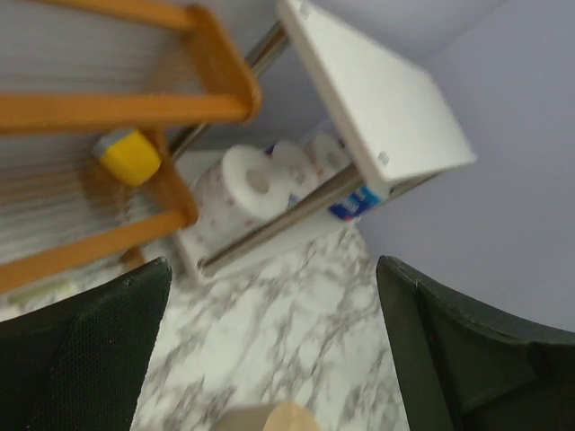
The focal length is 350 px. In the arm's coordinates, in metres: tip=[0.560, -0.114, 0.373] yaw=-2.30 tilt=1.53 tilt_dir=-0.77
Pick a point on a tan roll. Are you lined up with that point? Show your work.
Tan roll: at (284, 417)
Spot straight below the gripper: (53, 391)
Error right in the picture: about 0.223 m
Error up in the picture: about -0.015 m
Picture right, in the arm's axes = (cos(yaw), sin(yaw)) = (cos(-2.30), sin(-2.30)) = (-0.666, -0.746)
Picture up, in the arm's axes = (-sin(yaw), cos(yaw)) = (0.746, -0.666)
Move = error right * picture right + error up * picture up = 0.223 * (-0.666, -0.746) + (-0.015) * (0.746, -0.666) = (-0.160, -0.156) m
Goal = tip + move = (0.560, -0.114) + (-0.160, -0.156) = (0.400, -0.270) m
Length of the move = sqrt((-0.160)^2 + (-0.156)^2) = 0.223 m
Lined up (within 0.02 m)? 0.223 >= 0.02, so no
